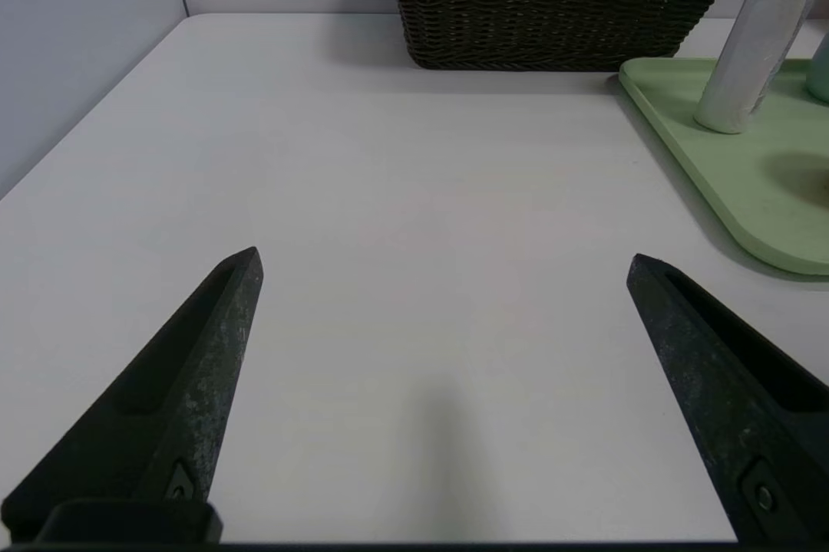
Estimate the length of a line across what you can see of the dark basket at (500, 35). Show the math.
Actual size ≈ 23.5 cm
Opposite edges: (405, 35), (685, 35)
Apparent size = 685 - 405 = 280 px
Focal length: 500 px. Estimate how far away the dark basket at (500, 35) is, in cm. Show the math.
Distance from the camera = focal length × actual size / apparent size = 500 × 23.5 / 280 = 42.0 cm
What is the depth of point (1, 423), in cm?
19.3
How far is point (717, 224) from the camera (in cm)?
27.8
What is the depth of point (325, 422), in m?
0.191
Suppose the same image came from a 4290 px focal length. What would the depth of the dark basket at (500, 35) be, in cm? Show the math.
Distance from the camera = focal length × actual size / apparent size = 4290 × 23.5 / 280 = 360.1 cm
